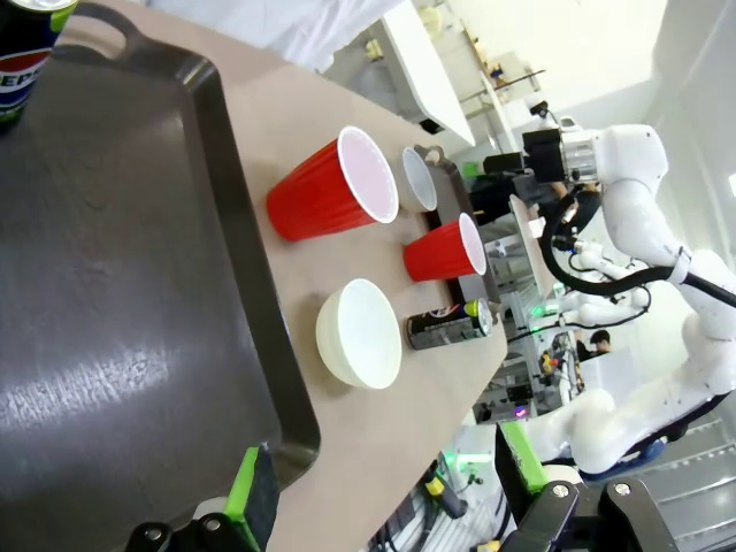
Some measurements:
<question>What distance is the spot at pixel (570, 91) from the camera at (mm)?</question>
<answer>roughly 3233 mm</answer>
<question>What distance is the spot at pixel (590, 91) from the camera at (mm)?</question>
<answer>roughly 3182 mm</answer>
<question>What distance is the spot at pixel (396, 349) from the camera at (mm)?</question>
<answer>roughly 447 mm</answer>
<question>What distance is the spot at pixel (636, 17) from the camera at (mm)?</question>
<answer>roughly 2508 mm</answer>
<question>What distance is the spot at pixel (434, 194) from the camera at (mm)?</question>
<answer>roughly 717 mm</answer>
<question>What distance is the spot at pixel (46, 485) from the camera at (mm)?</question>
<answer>roughly 170 mm</answer>
